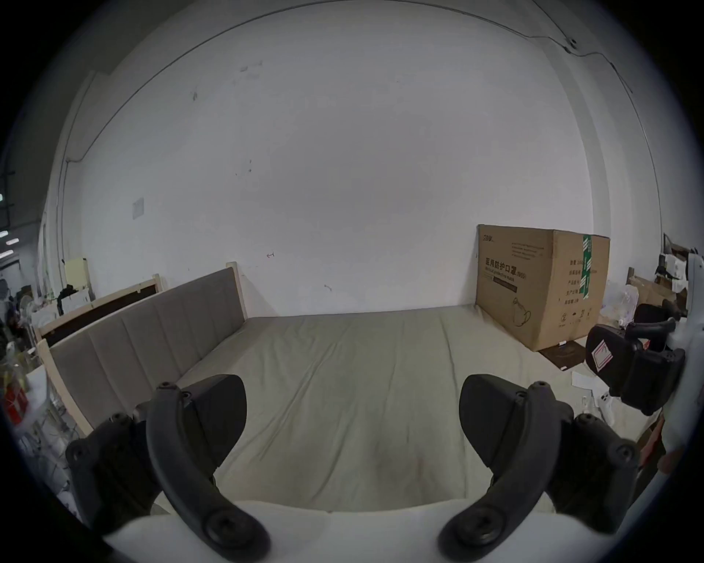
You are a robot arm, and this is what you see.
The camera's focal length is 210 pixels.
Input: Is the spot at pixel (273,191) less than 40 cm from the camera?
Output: no
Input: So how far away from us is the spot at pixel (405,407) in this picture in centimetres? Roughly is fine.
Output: 51 cm
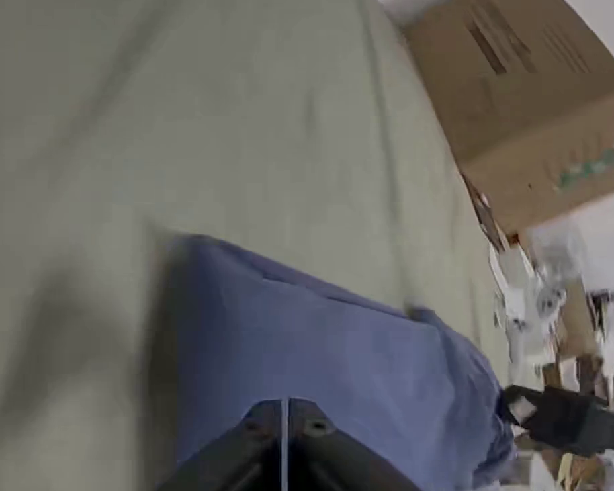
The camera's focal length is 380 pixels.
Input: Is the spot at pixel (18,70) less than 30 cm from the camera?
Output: yes
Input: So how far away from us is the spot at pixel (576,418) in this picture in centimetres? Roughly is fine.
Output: 24 cm
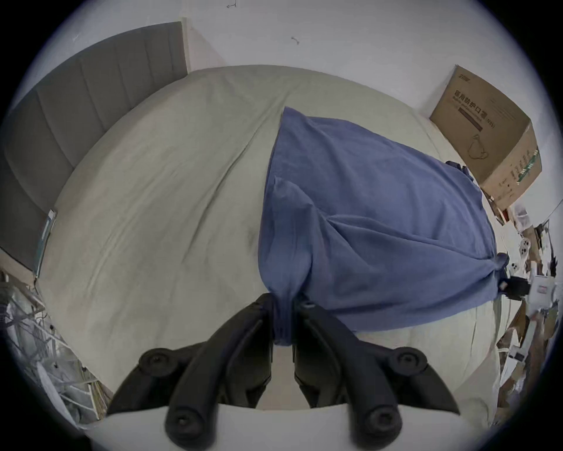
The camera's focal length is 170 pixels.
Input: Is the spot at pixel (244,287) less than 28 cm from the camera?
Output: yes
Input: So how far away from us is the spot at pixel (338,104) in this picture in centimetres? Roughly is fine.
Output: 35 cm
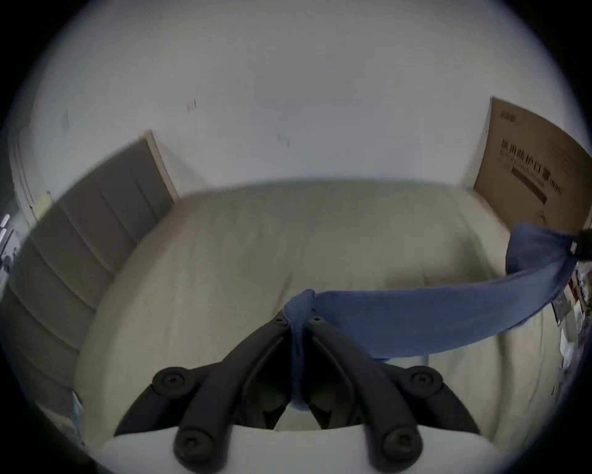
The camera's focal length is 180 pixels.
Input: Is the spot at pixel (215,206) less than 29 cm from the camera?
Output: no
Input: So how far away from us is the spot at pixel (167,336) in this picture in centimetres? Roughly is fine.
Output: 25 cm
